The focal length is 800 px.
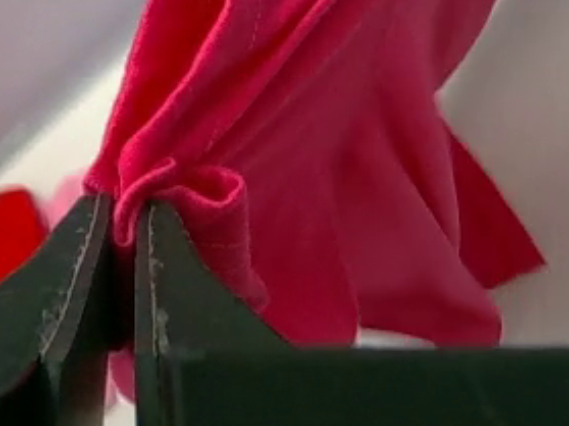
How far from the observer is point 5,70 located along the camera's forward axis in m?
0.804

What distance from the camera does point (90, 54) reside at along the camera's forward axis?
0.826 metres

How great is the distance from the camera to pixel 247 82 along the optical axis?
0.492ft

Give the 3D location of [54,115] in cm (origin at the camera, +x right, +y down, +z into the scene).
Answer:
(-24.4, -10.3, 81.6)

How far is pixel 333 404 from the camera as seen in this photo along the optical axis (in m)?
0.035

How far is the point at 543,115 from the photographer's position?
0.509 m

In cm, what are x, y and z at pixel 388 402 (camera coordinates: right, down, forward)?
(0.4, 0.8, 3.5)

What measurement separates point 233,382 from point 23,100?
853mm

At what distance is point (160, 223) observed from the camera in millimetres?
125

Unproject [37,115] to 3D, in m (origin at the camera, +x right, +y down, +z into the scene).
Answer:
(-0.264, -0.104, 0.823)

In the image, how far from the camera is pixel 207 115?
0.146 metres

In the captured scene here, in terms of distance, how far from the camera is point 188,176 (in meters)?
0.144

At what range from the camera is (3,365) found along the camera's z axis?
7.4 centimetres
